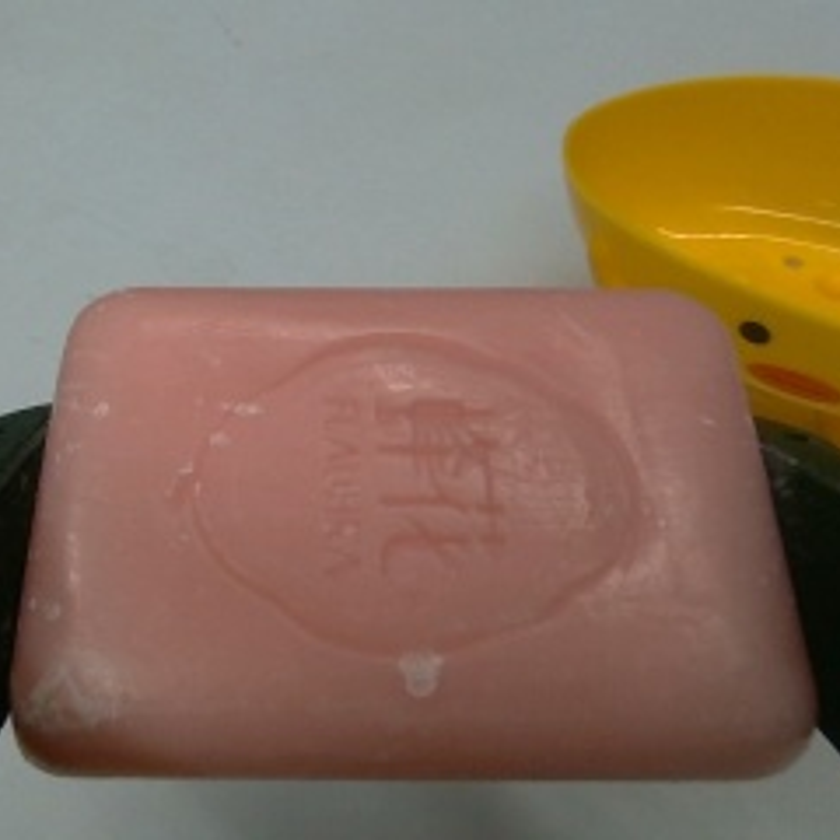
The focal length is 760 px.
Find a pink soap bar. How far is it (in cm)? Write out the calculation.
Pixel: (407, 551)
Edges: (36, 533), (775, 533)
Span in pixels = 775 - 36 = 739 px
Physical span: about 7.6 cm
Distance = focal length * physical span / span in pixels = 760 * 7.6 / 739 = 7.8 cm
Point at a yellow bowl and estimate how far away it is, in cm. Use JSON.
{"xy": [834, 204], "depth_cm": 17.7}
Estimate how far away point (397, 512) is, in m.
0.077
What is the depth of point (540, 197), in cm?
24.5
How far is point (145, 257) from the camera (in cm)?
25.4
